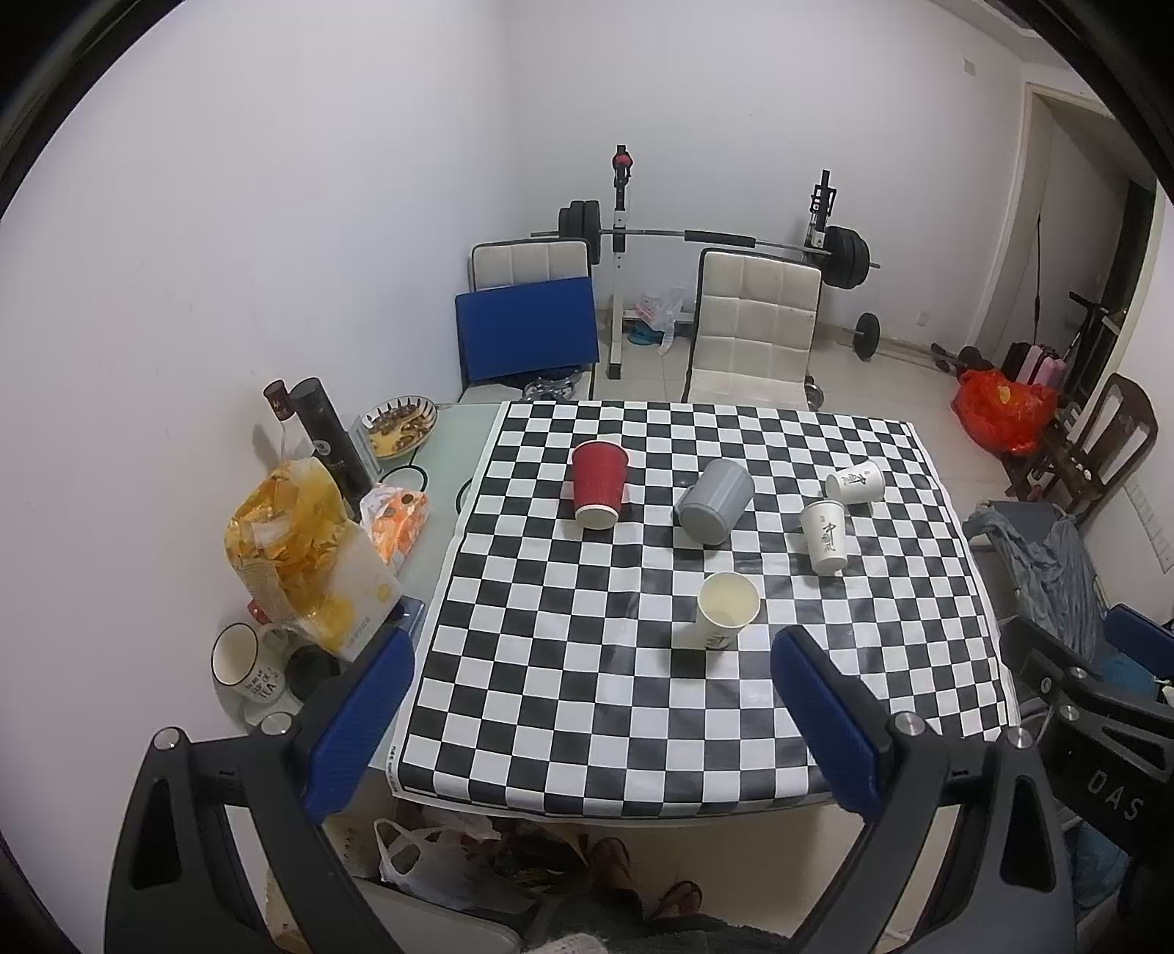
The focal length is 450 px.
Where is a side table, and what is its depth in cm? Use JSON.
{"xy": [448, 441], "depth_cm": 82.6}
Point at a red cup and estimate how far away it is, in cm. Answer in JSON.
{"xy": [600, 483], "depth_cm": 64.7}
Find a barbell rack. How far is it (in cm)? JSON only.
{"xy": [705, 235], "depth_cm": 179.9}
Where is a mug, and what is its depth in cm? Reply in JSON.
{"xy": [243, 661], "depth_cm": 45.4}
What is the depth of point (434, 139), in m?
0.945
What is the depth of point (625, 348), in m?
2.383
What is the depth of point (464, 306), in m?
1.319
